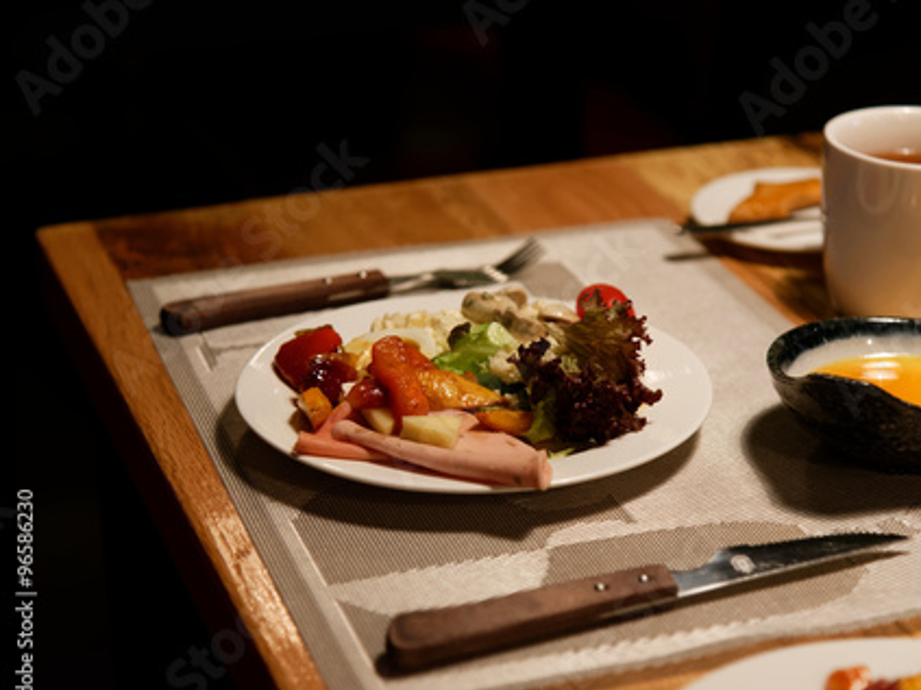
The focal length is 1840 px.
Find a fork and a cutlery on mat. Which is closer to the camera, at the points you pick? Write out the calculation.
Fork: at (329, 294), depth ≈ 92.9 cm
Cutlery on mat: at (599, 599), depth ≈ 67.5 cm
Compare the depths: 67.5 < 92.9
Answer: cutlery on mat
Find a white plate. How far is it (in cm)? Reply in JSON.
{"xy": [567, 471], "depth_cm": 73.9}
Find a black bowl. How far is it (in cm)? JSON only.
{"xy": [887, 412], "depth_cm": 74.5}
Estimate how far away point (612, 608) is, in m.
0.680
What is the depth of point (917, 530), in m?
0.743
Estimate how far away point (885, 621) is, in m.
0.692
